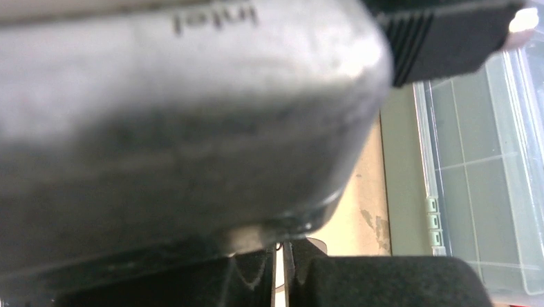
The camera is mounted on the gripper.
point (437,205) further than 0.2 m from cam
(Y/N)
Y
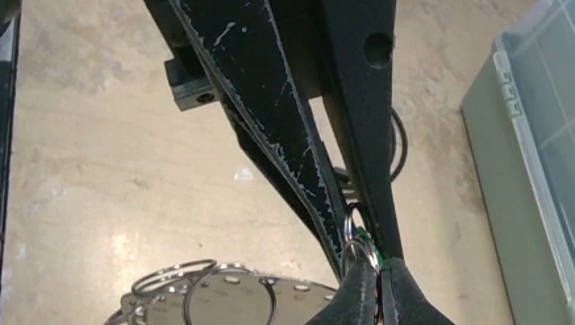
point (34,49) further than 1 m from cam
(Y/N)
N
